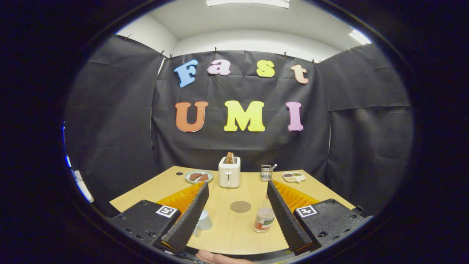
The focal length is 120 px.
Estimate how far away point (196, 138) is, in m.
1.002
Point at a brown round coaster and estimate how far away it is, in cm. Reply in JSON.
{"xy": [240, 206], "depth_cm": 43.8}
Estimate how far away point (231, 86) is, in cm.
101.1
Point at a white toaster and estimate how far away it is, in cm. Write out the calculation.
Location: (228, 169)
Opposite edges: (218, 172), (240, 172)
Apparent span = 240 - 218 = 22 px
True span ≈ 11.9 cm
Distance from the camera = focal length · true span / apparent span = 120 · 11.9 / 22 = 64.9 cm
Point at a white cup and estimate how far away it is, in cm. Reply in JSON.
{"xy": [204, 224], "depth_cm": 27.3}
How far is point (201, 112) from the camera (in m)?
1.009
